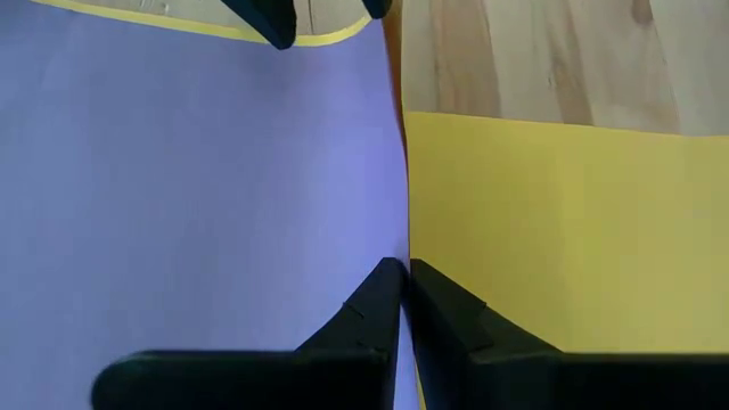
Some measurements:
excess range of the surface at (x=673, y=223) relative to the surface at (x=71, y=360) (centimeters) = 3.9
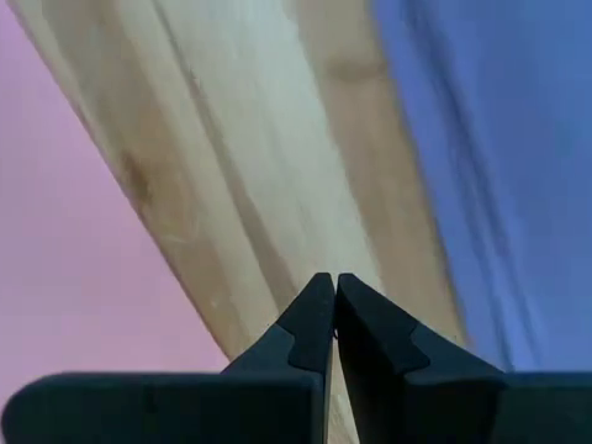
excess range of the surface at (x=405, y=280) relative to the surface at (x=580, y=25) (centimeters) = 3.7
